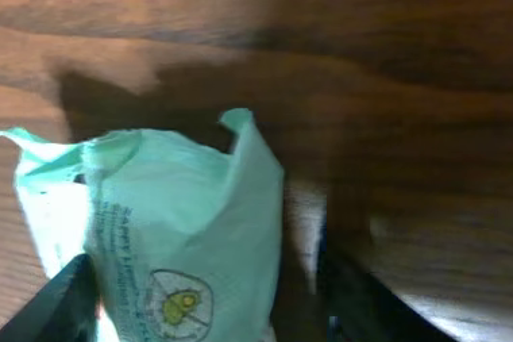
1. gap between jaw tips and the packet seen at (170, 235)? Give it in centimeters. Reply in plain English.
The Euclidean distance from the gripper fingertips to the packet seen at (170, 235) is 2.3 cm.
